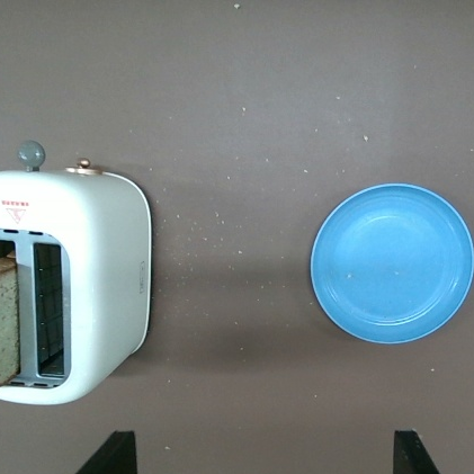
Suppose the image is mirrored across its horizontal midline. Is the blue plate at (392, 259) then left or right of centre?
A. left
B. right
Answer: B
Does a leftward nudge carry the blue plate at (392, 259) away from the centre or toward the centre of the image?
A. away from the centre
B. toward the centre
Answer: B
Taking rightward in the camera view as positive, is the sideways position of the toaster minus that of the gripper negative or positive?
A. positive
B. negative
Answer: B
